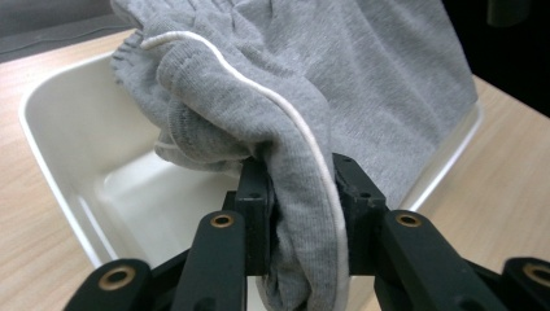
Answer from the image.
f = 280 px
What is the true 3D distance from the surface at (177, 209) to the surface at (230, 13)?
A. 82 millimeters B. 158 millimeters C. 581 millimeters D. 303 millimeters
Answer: B.
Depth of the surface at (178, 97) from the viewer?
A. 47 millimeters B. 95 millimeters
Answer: B.
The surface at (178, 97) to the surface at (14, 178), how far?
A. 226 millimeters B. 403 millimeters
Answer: A.
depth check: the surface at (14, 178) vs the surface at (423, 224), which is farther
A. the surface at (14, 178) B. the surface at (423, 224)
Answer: A.
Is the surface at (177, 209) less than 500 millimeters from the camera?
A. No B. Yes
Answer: B.
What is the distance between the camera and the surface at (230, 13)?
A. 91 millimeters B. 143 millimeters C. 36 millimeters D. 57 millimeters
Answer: B.
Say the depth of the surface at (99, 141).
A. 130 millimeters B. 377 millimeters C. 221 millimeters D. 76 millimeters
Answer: C.
